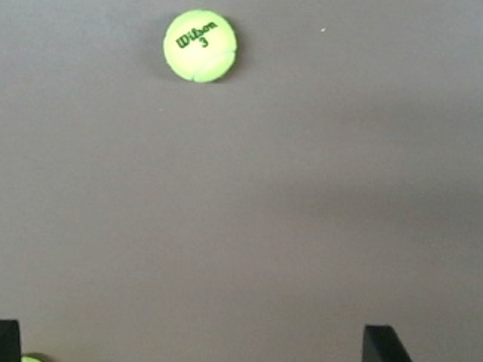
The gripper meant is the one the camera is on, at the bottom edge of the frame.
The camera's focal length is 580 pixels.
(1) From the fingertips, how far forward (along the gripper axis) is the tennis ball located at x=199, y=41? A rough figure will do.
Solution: 38cm or so.
